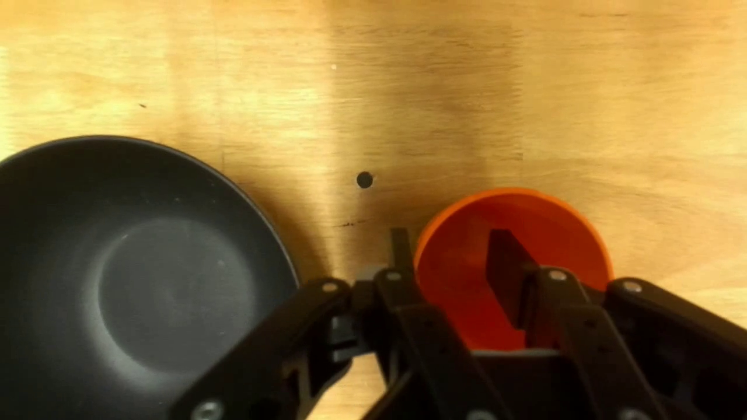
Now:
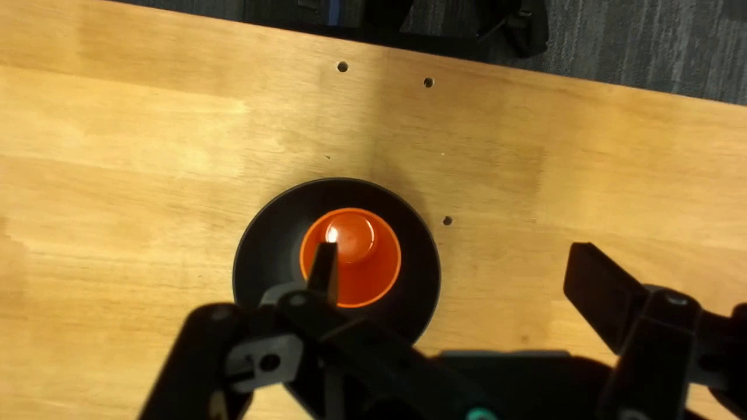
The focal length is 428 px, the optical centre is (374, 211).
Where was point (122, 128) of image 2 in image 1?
out of view
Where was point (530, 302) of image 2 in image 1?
hidden
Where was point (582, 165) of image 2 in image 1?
[586, 44]
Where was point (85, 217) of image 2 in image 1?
out of view
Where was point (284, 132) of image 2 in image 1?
[65, 76]
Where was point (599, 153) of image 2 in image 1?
[614, 15]
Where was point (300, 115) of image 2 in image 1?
[85, 45]
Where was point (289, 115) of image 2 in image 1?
[68, 47]
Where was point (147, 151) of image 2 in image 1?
out of view
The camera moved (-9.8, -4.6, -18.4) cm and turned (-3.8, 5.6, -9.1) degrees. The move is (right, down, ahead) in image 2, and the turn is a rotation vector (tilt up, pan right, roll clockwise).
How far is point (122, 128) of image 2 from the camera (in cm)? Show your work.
In image 1: out of view, so can't triangulate
Depth ~ 39.5 cm
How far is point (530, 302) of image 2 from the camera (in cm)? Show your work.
In image 1: hidden, so can't triangulate
Depth ~ 44.7 cm
